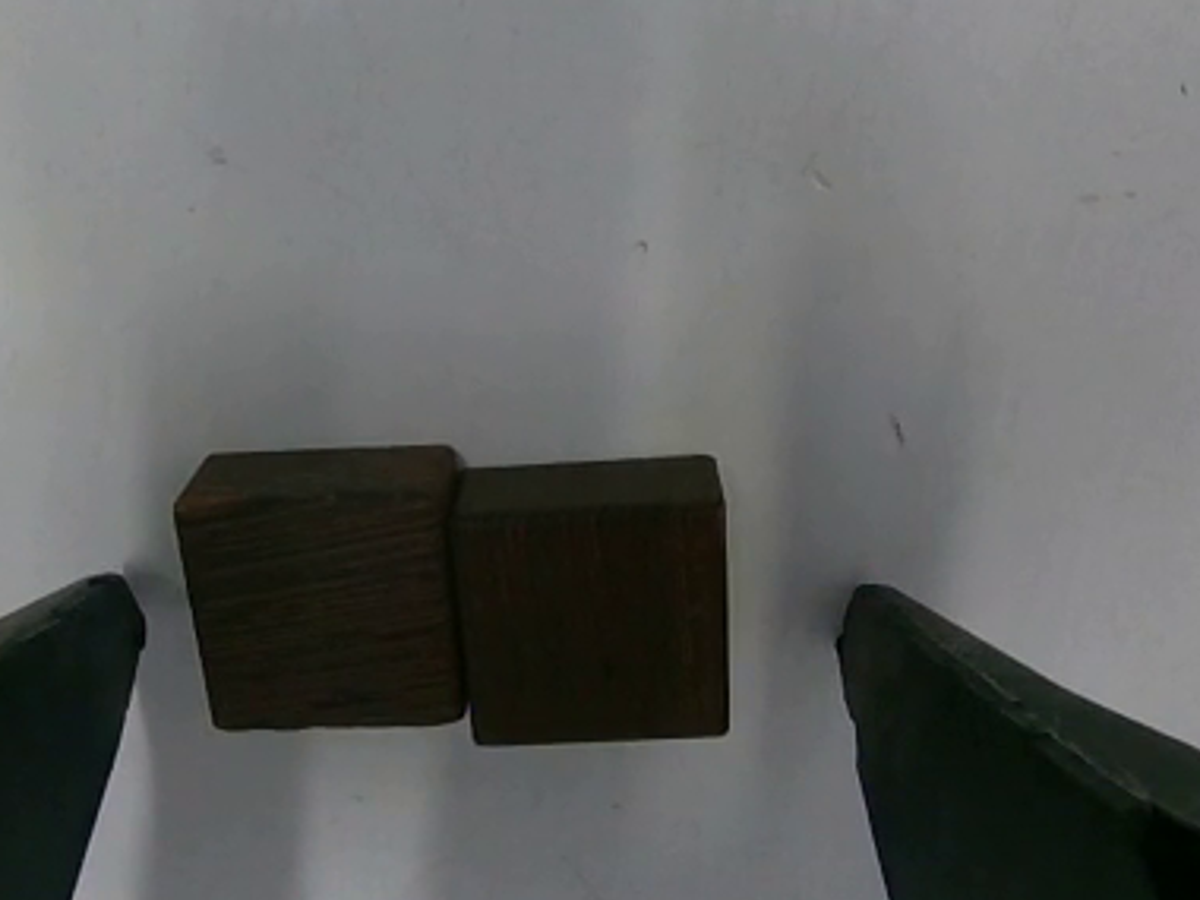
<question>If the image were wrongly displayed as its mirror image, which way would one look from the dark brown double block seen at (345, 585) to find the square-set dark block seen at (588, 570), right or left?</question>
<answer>Left.</answer>
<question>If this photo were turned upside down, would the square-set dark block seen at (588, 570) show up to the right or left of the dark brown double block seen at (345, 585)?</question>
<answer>Left.</answer>
